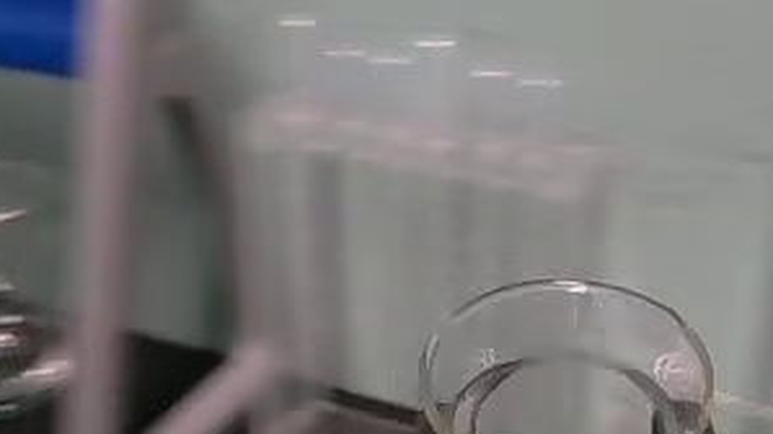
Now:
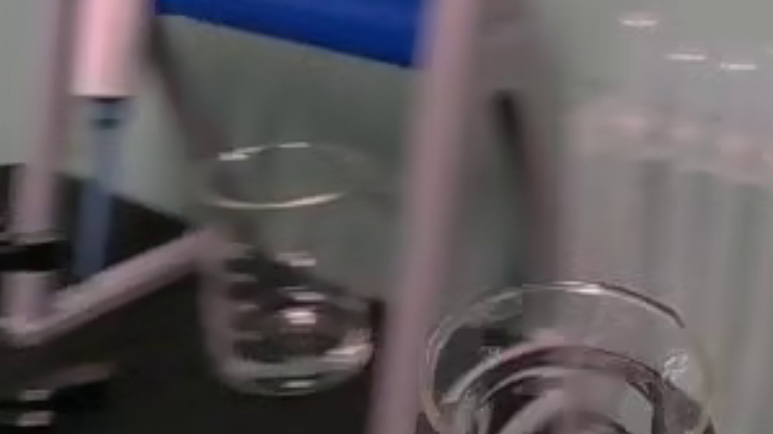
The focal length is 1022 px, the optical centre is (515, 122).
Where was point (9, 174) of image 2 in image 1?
out of view
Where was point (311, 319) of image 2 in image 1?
[11, 341]
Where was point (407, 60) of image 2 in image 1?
[67, 70]
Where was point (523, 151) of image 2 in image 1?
[203, 153]
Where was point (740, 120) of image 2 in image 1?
[398, 109]
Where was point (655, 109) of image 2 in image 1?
[321, 105]
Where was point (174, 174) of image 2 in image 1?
out of view
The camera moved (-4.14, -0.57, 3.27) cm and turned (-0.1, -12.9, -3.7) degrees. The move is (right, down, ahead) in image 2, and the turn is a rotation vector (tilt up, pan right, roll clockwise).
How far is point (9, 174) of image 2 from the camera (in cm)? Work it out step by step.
Match in image 1: out of view, so can't triangulate
Depth by eye ≈ 83.0 cm
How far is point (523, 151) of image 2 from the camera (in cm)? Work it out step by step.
Match in image 1: (203, 153)
Lens distortion: small
With the camera's turn undone = (203, 153) rotated by (0.1, 12.9, 3.7) degrees = (441, 138)
Shift in x = 441 - 523 = -82 px
Pixels from centre = 441 - 515 = -74 px
Depth = (focal length · move right - pixels from centre · move ahead) / shift = (1022 · (-4.14) - (-74) · 3.27) / (-82) = (-4231.08 - (-241.98)) / (-82) = -3989.1 / (-82) = 48.6 cm
